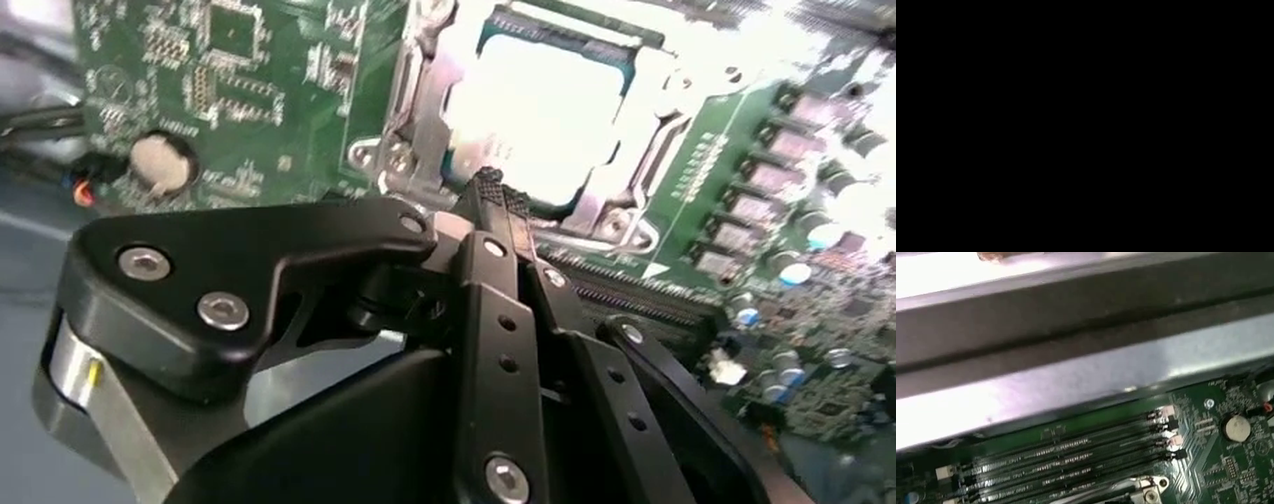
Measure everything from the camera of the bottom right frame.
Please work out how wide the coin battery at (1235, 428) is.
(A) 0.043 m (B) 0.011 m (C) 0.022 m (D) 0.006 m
C
